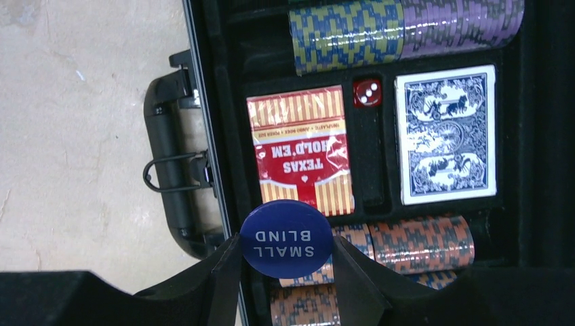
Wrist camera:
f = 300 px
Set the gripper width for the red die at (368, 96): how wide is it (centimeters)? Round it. About 2 centimeters.
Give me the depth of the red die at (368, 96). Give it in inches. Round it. About 8 inches.
